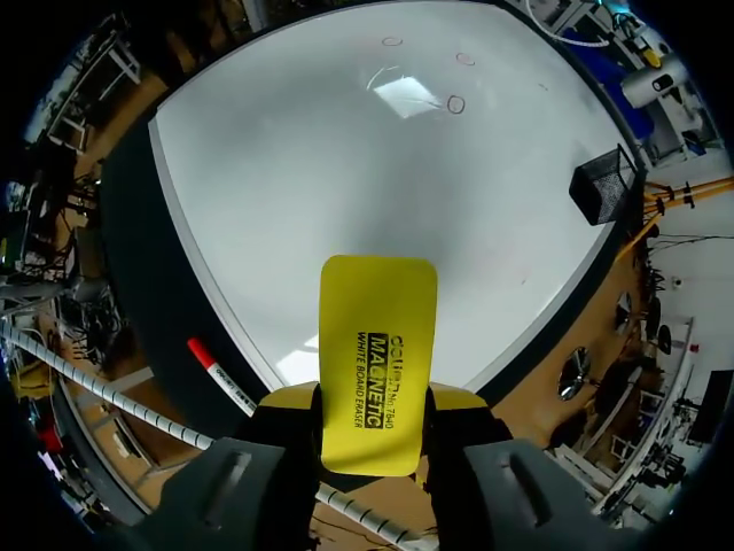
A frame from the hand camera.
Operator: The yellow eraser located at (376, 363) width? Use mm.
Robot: roughly 46mm
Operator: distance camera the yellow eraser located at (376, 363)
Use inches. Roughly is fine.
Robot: About 4in.
